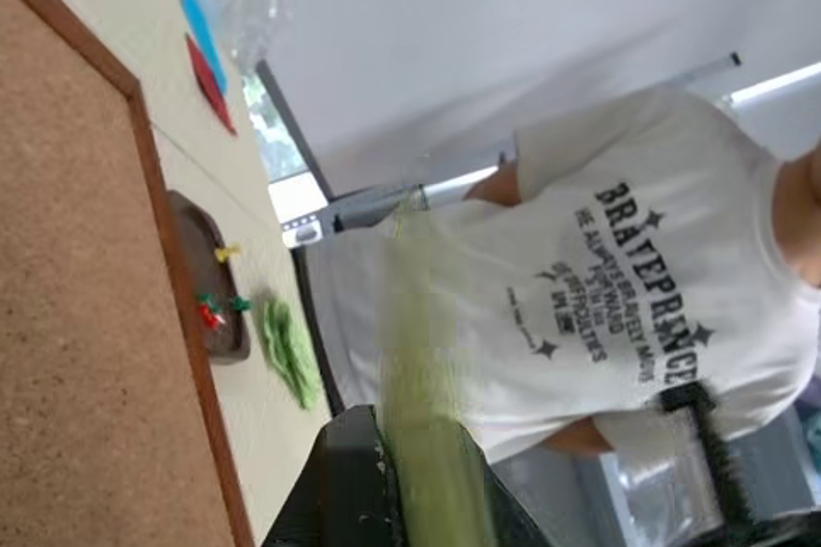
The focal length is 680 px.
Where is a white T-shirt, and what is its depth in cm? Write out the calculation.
Location: (636, 280)
Opposite edges: (459, 334), (773, 237)
Size in the image = sqrt((773 - 459)^2 + (334 - 237)^2) = 329 px
Real size ≈ 38.8 cm
Depth = focal length * real size / size in the image = 680 * 38.8 / 329 = 80.2 cm
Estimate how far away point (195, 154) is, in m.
0.438
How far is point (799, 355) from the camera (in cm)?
83.1
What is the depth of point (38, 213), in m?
0.209
